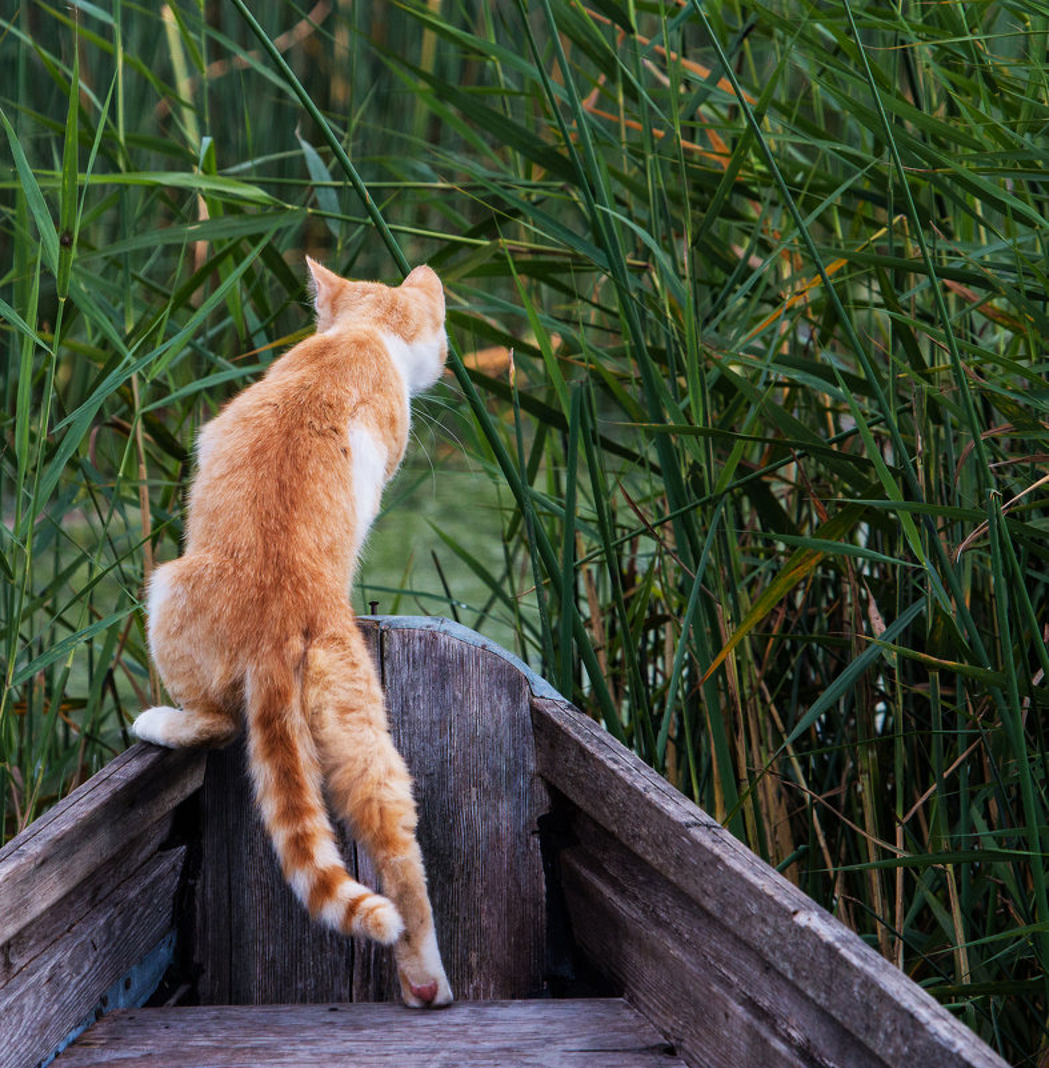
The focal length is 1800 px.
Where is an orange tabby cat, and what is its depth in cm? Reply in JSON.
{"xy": [300, 611], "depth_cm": 125.7}
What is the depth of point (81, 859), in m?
1.191
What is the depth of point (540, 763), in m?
1.340
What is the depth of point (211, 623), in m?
1.263
